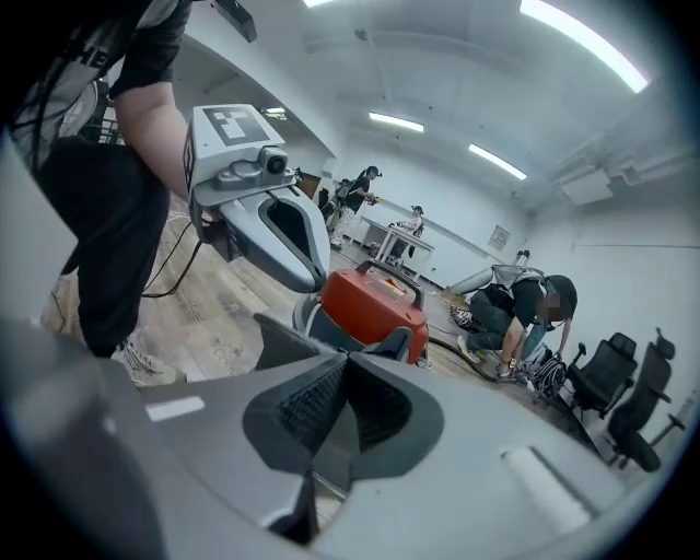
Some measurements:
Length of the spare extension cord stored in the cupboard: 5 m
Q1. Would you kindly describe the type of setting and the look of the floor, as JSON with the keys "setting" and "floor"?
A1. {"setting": "indoor room", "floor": "light wood-look"}

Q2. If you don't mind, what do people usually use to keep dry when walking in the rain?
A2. An umbrella or a raincoat

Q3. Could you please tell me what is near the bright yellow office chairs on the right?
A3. The office chairs are black, not yellow; a crouching person is near them.

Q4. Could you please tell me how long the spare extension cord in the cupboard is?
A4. 5 m

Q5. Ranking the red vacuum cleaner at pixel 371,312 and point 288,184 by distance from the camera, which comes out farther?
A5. The more distant is the red vacuum cleaner at pixel 371,312.

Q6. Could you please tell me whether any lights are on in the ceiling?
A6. Yes, several ceiling lights are on.

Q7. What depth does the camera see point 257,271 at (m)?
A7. The depth is 0.976 m.

